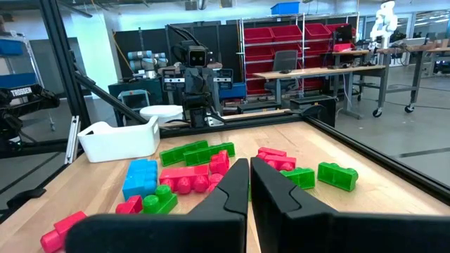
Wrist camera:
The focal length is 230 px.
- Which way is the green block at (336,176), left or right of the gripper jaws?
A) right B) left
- A
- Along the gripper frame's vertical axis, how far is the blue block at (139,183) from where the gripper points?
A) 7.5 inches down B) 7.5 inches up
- A
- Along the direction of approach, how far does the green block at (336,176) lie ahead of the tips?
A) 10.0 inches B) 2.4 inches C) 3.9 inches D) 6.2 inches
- A
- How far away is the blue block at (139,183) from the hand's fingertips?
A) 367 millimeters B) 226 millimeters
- A
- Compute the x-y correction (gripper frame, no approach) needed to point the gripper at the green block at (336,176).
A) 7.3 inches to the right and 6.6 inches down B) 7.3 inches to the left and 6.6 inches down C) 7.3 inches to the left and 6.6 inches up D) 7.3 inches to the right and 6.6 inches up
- A
